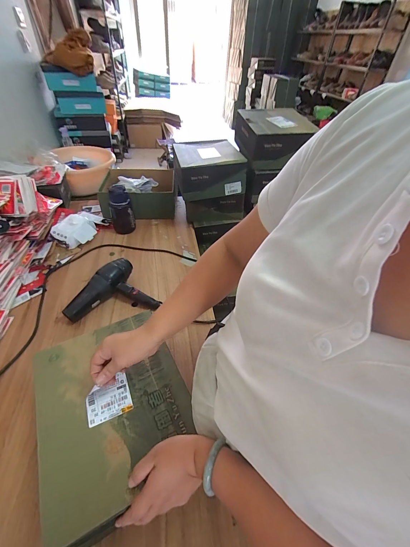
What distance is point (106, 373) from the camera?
1.335ft

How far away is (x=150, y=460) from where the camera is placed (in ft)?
1.175

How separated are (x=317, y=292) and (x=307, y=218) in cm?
7.0

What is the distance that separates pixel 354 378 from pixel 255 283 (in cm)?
11.6

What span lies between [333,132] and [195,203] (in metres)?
0.831

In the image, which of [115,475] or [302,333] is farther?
[115,475]

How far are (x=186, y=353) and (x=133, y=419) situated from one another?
235 millimetres

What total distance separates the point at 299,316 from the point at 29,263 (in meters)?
0.946

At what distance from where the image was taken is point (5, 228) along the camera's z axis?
2.279ft

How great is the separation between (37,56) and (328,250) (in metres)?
2.420

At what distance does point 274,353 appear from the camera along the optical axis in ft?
0.698

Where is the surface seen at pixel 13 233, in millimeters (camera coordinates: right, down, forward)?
(-586, -123, 756)

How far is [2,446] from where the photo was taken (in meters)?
0.494

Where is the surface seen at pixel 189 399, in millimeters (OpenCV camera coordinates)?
(-29, 230, 453)

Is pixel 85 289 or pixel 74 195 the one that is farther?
pixel 74 195

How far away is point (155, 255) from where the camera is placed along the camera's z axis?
96.7cm

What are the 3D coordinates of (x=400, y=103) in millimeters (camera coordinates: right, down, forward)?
(153, -132, 193)

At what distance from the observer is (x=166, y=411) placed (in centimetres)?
44.0

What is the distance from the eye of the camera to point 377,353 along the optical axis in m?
0.149

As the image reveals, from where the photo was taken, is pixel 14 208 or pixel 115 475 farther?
pixel 14 208

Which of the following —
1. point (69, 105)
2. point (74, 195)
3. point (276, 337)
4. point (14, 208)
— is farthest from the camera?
point (69, 105)

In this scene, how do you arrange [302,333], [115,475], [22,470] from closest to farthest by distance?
[302,333]
[115,475]
[22,470]

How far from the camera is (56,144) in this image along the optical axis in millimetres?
1753
